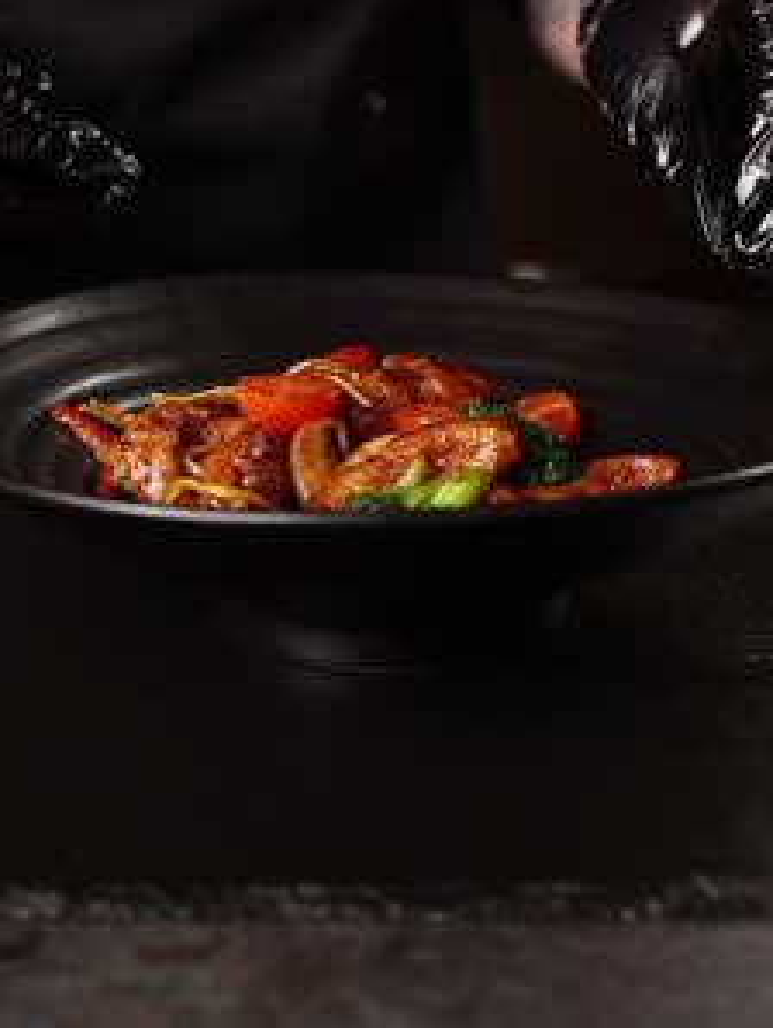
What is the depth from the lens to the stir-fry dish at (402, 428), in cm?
99.8
